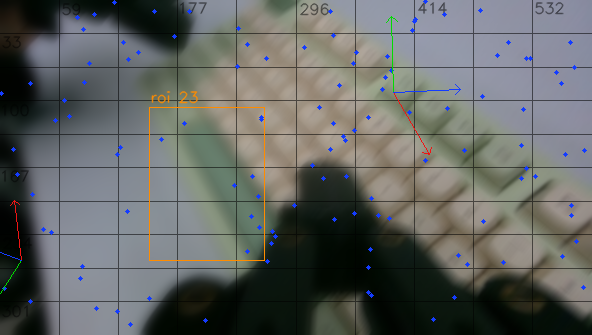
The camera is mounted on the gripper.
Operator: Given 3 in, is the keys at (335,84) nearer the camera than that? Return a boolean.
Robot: False
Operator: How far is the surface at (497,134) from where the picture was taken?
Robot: 5.3 in.
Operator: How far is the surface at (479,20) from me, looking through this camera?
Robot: 9.0 in.
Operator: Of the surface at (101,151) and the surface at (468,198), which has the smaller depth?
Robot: The surface at (468,198).
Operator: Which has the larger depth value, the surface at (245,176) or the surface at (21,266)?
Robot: The surface at (21,266).
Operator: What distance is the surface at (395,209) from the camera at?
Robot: 5.1 in.
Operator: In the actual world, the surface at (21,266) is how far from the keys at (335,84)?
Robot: 19.7 in.
